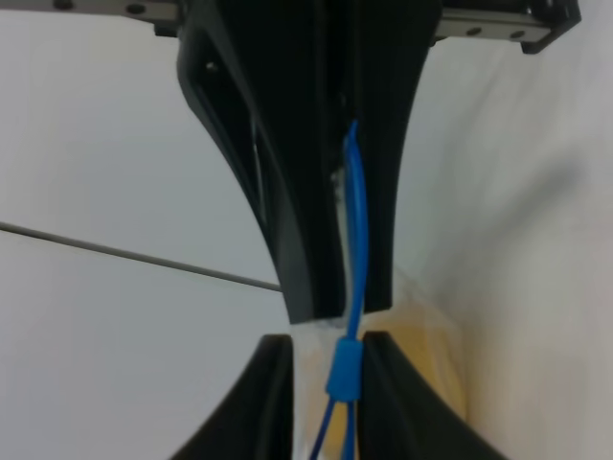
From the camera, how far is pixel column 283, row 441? Maybe 3.7 in.
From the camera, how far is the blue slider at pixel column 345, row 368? Maybe 4.3 in.
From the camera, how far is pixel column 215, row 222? Maybe 17.4 in.
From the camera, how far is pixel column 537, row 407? Maybe 10.6 in.
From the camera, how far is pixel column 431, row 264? Maybe 13.8 in.
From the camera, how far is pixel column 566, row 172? Maybe 11.1 in.
